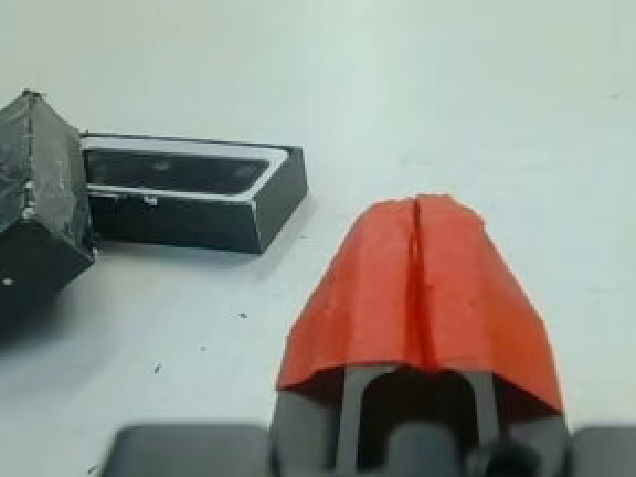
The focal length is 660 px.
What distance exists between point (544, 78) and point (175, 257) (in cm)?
22.2

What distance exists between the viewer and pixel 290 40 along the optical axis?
45.0 cm

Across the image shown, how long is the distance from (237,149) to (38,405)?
12.3cm

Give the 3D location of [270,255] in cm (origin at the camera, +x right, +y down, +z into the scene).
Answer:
(-1.7, 0.6, 24.8)

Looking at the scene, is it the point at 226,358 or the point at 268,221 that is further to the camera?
the point at 268,221

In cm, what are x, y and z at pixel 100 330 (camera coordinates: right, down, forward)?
(-7.0, 3.0, 22.5)

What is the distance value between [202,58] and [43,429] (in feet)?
0.987

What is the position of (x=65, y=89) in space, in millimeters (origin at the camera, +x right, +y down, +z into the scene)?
(-147, -87, 420)

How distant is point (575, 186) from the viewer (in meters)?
0.259

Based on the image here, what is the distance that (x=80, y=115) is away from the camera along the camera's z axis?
382 mm

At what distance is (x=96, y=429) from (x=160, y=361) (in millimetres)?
28

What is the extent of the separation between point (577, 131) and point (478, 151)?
0.050 metres

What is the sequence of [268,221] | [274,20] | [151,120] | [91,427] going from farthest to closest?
1. [274,20]
2. [151,120]
3. [268,221]
4. [91,427]

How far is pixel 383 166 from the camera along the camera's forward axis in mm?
292

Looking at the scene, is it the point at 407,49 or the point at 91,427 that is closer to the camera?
the point at 91,427

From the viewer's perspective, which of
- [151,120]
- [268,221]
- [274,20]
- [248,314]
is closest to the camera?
[248,314]

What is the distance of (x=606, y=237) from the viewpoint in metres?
0.228

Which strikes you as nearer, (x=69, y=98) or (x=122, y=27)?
(x=69, y=98)

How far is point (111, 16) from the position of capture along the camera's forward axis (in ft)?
1.775

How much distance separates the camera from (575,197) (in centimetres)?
25.2

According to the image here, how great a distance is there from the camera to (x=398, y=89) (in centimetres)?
36.2

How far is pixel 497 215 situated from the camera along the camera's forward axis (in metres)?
0.249

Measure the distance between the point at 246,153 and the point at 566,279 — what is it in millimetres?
135
